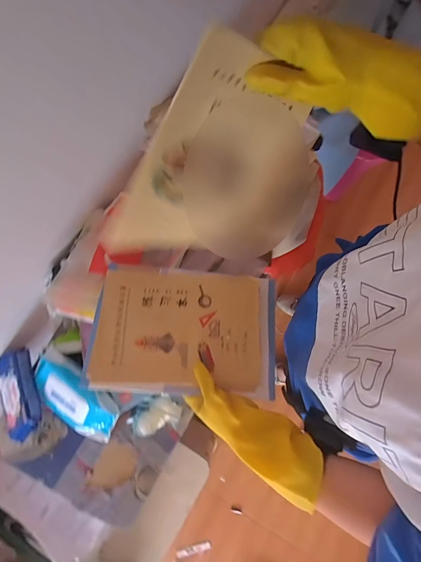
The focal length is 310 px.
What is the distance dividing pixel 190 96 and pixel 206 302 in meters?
0.32

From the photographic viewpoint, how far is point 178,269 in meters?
0.57

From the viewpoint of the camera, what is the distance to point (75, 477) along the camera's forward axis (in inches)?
24.47

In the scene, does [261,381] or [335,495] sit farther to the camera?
[261,381]

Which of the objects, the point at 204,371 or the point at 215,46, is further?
the point at 204,371

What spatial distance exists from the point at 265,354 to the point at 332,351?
0.16m

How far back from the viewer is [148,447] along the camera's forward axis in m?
0.62

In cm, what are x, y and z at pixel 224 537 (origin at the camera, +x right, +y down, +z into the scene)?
(5.7, 98.5, 122.6)

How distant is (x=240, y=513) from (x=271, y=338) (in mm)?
1069

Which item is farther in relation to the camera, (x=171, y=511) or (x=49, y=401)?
(x=171, y=511)

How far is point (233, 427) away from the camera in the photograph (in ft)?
1.39

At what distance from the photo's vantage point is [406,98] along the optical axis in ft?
0.95

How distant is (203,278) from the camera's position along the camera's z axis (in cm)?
54.2

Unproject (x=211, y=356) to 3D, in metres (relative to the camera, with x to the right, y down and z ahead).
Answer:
(0.004, 0.118, 0.498)

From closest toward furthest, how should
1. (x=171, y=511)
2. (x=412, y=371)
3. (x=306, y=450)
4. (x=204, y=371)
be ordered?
(x=412, y=371)
(x=306, y=450)
(x=204, y=371)
(x=171, y=511)

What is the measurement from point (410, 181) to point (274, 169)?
0.52 metres

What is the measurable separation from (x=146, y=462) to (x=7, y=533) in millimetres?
558

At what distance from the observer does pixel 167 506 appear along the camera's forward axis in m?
0.94

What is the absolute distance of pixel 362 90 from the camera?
0.936 feet

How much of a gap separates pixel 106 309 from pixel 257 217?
0.31m

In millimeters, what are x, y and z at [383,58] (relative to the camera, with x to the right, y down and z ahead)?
(156, -200, 268)

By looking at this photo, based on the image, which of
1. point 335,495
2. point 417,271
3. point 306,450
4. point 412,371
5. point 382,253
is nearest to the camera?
point 412,371

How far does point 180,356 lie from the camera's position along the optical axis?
1.645 feet
